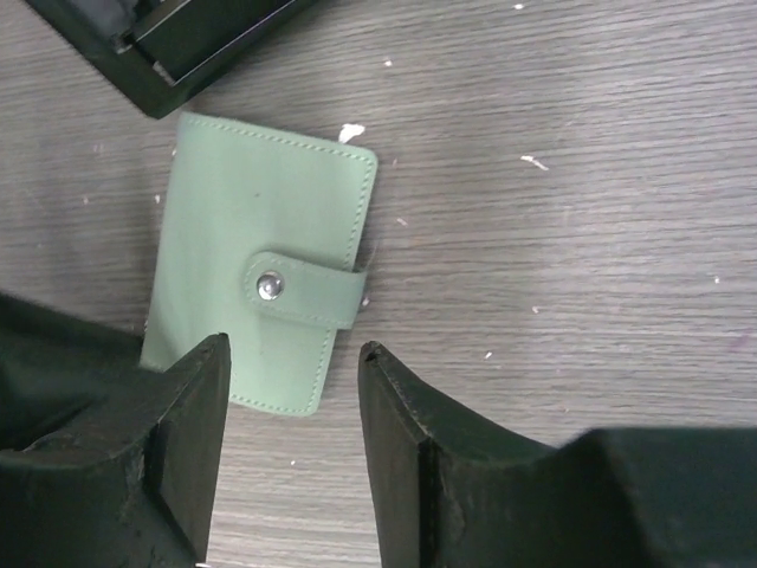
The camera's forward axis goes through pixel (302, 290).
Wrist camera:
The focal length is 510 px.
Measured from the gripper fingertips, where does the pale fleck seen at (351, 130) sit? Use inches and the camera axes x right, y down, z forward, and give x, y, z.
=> 0.8, -3.0, 1.5
